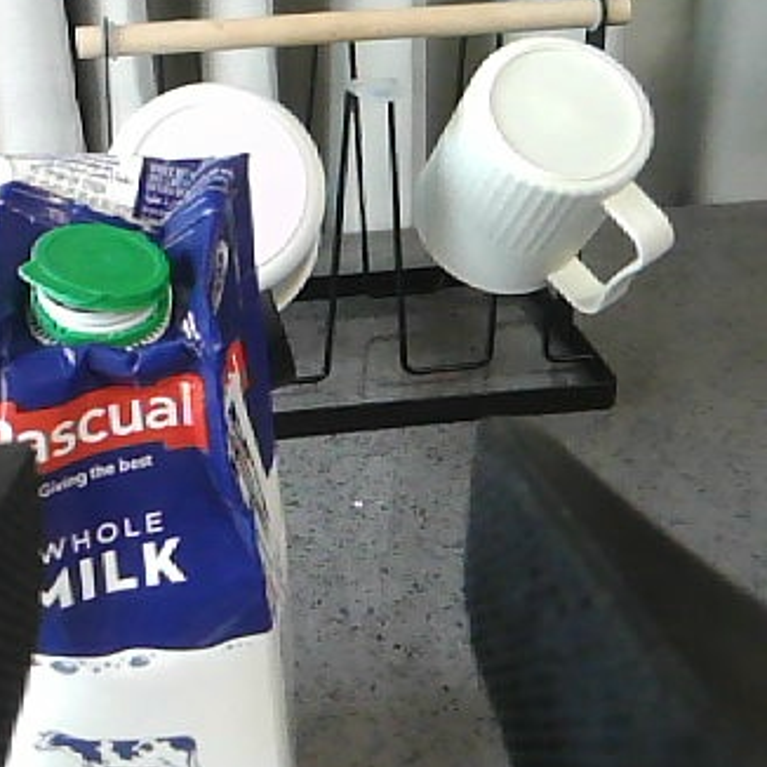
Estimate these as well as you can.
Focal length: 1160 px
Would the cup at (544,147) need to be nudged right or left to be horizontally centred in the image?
left

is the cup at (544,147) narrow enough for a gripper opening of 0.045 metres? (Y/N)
N

